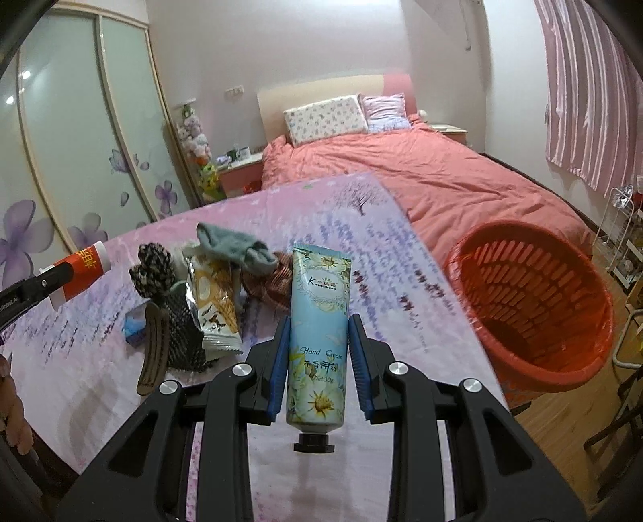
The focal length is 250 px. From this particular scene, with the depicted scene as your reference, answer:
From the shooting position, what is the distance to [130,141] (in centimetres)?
117.7

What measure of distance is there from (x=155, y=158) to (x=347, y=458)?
2159 millimetres

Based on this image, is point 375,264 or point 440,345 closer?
point 440,345

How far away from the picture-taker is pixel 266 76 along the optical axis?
1.711 metres

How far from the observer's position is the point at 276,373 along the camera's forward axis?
77mm

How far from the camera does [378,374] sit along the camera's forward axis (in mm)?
72

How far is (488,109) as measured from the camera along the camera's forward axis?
203.2 centimetres

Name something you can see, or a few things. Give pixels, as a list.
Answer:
- basket [535, 305]
- pale blue hand-cream tube [320, 333]

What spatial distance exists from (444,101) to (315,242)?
2.706 m

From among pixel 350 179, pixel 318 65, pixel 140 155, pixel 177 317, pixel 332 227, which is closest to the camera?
pixel 177 317

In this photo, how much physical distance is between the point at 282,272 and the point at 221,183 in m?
2.009

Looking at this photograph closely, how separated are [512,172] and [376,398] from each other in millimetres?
1553

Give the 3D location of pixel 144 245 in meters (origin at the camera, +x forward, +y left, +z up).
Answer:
(0.253, 0.222, 0.019)

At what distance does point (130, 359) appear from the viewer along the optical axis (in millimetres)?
217

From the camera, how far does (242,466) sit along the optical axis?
40 mm

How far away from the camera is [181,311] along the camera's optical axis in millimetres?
248

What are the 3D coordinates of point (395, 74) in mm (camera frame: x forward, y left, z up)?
(1777, -696, 1757)

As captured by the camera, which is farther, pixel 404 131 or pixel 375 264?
pixel 404 131
